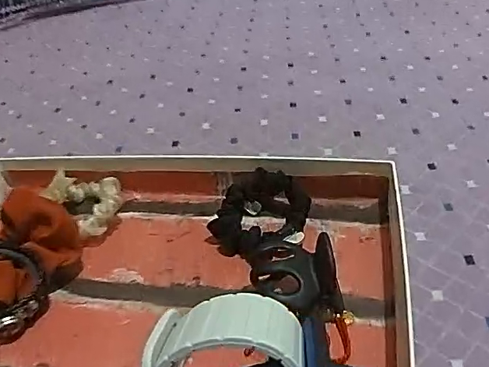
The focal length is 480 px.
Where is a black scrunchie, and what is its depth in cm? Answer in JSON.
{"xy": [275, 192], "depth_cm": 32.7}
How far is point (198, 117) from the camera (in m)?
0.44
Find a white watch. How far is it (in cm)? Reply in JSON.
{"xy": [240, 319], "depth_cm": 10.5}
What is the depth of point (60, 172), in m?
0.35
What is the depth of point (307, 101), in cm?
45.6
